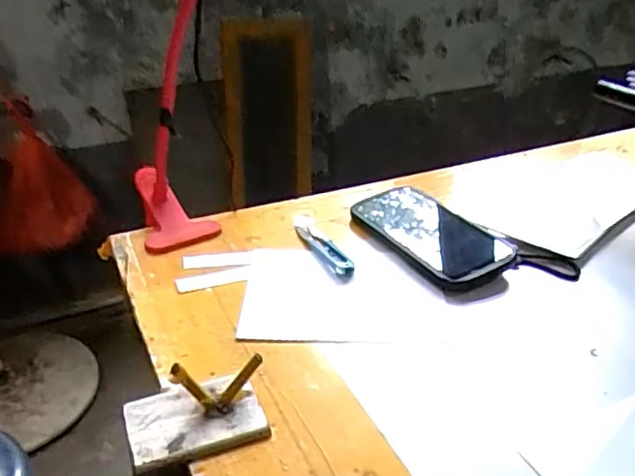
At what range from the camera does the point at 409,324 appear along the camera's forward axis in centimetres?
44.6

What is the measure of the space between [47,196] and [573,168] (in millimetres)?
1161

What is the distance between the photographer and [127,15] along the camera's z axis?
4.735 ft

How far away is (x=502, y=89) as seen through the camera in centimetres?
191.0

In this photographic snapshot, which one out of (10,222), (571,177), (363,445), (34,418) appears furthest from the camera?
(10,222)

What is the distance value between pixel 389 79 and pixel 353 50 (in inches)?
6.44

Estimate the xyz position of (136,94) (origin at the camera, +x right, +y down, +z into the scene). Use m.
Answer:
(-0.439, -0.347, 1.421)

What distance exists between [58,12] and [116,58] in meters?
0.152

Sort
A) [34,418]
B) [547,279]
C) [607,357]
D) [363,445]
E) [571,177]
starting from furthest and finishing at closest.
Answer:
[34,418] > [571,177] > [547,279] > [607,357] > [363,445]

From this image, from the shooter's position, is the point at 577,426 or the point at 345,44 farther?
the point at 345,44

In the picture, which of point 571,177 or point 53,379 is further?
point 53,379

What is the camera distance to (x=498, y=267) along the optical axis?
0.489 m

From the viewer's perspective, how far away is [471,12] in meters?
1.684

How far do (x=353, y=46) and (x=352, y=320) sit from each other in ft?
3.880

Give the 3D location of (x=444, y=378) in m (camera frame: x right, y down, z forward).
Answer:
(0.089, 0.098, 0.402)

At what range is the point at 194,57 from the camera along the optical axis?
4.781ft

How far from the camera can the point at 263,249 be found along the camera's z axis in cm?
54.1

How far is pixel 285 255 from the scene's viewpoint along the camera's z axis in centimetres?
52.9

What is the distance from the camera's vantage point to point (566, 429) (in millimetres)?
362

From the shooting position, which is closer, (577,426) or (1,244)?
(577,426)

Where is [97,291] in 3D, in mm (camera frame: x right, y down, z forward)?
(-576, 140, 1524)

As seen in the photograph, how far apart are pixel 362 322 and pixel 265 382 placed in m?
0.095

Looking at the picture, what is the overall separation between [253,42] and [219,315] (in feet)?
3.905
